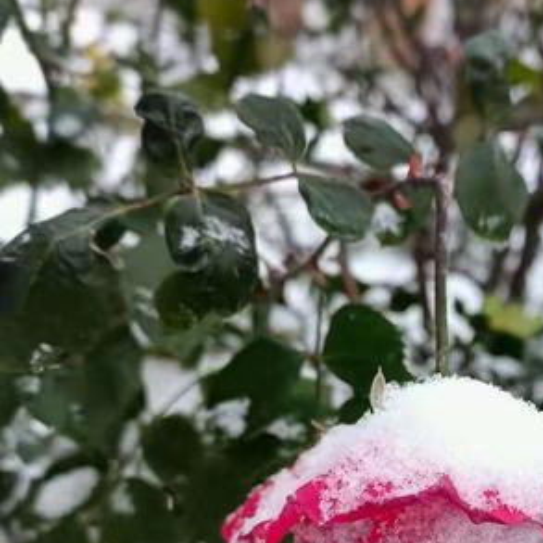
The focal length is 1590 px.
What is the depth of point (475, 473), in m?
0.293
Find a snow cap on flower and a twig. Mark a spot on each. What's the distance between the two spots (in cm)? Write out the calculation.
Snow cap on flower: at (438, 523), depth ~ 31.0 cm
Twig: at (441, 277), depth ~ 32.8 cm
Gap in the image plane ~ 5.0 cm
Depth gap = 32.8 - 31.0 = 1.8 cm
Total distance = sqrt(gap in the image plane**2 + depth gap**2) = sqrt(5.0**2 + 1.8**2) = 5.3 cm
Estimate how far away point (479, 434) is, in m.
0.304
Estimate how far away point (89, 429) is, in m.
0.437
